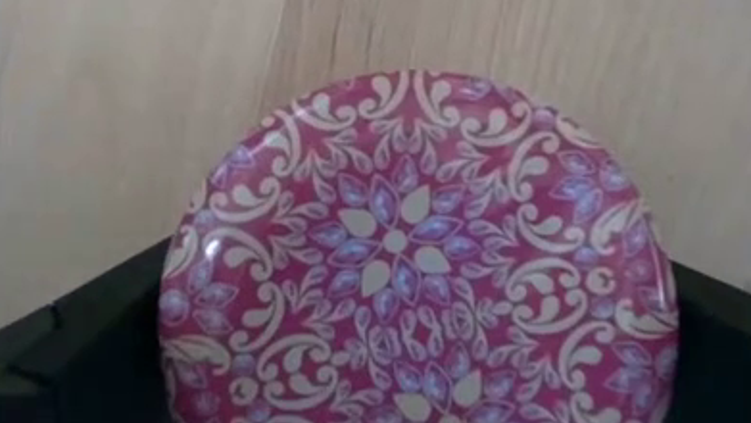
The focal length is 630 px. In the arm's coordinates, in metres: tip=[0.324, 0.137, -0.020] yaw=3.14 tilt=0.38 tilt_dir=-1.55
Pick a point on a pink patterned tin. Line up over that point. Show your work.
Pink patterned tin: at (419, 279)
Going straight down, the gripper lands at: (401, 256)
Offset right in the picture ≈ 0.000 m
Offset up in the picture ≈ 0.002 m
Picture right, in the arm's axes = (cos(yaw), sin(yaw)) = (cos(3.14), sin(3.14)) = (-1.000, 0.002)
Picture up, in the arm's axes = (-sin(yaw), cos(yaw)) = (-0.002, -1.000)
Move = offset right × picture right + offset up × picture up = 0.000 × (-1.000, 0.002) + 0.002 × (-0.002, -1.000) = (0.000, -0.002) m
Goal = tip + move = (0.324, 0.137) + (0.000, -0.002) = (0.324, 0.135) m
Length of the move = √(0.000² + (-0.002)²) = 0.002 m
Lined up before the move (within 0.02 m)? 0.002 < 0.02, so yes
